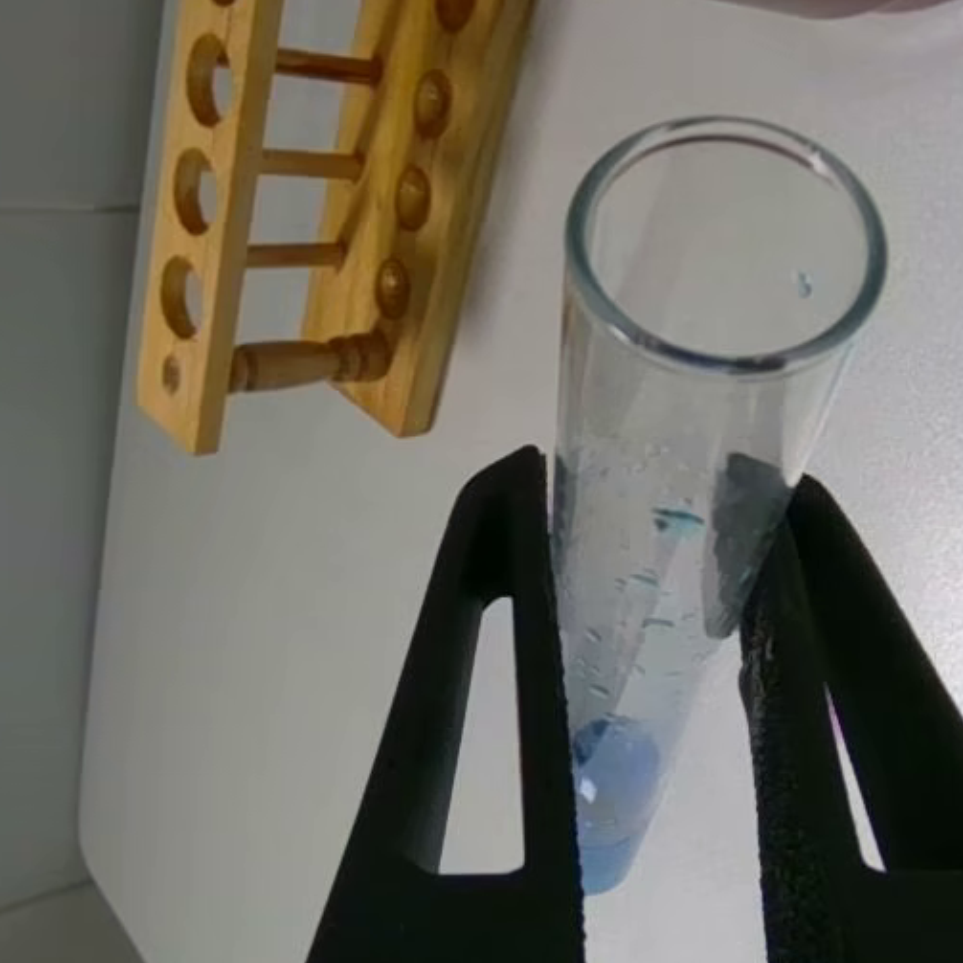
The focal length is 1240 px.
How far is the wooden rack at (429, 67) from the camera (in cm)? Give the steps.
Actual size ≈ 9.5 cm
Edges: (162, 139), (489, 191)
Size in the image = √((489 − 162)² + (191 − 139)²) = 331 px
Depth = focal length × actual size / size in the image = 1240 × 9.5 / 331 = 35.6 cm
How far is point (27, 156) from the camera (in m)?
0.511
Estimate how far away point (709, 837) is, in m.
0.348
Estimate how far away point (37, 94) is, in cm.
49.9
